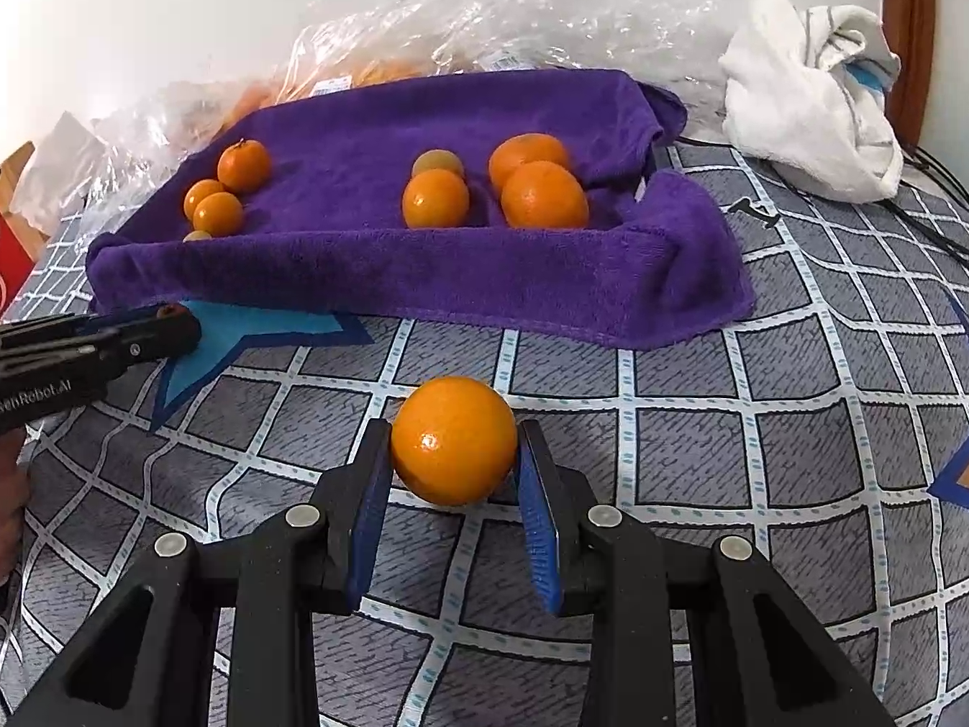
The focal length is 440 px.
The orange at (454, 432) width? In m, please. Answer: 0.031m
What's the depth of the white cloth at (786, 84) in this frame? In m, please. Answer: 0.174m
From this vantage point, how far off is the orange at (454, 432)? In m, please. Answer: 0.102m
